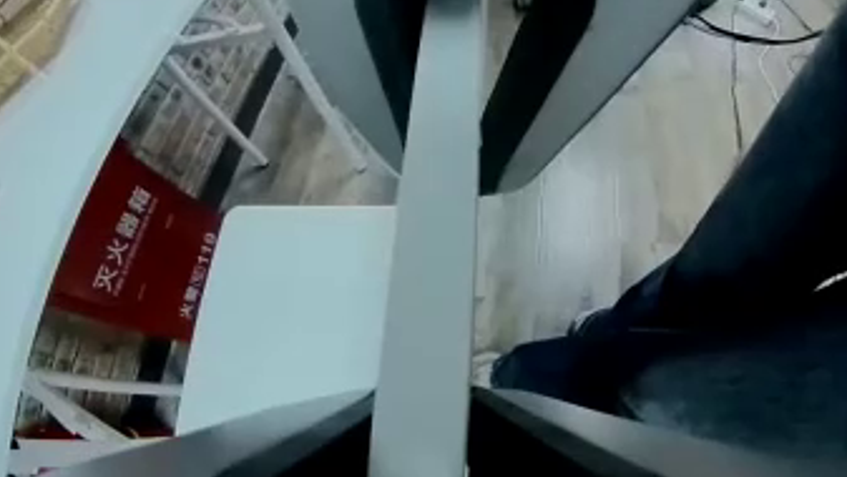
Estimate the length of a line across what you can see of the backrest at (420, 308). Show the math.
True size ≈ 1.8 cm
Edges: (388, 307), (474, 312)
Size in pixels = sqrt((474 - 388)^2 + (312 - 307)^2) = 86 px
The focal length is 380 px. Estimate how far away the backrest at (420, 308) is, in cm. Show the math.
Depth = focal length * true size / size in pixels = 380 * 1.8 / 86 = 8.0 cm
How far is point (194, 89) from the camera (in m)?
0.835
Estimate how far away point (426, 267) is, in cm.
8.3
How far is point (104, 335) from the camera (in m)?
0.721
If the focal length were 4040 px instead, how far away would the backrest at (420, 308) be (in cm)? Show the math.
Depth = focal length * true size / size in pixels = 4040 * 1.8 / 86 = 84.6 cm
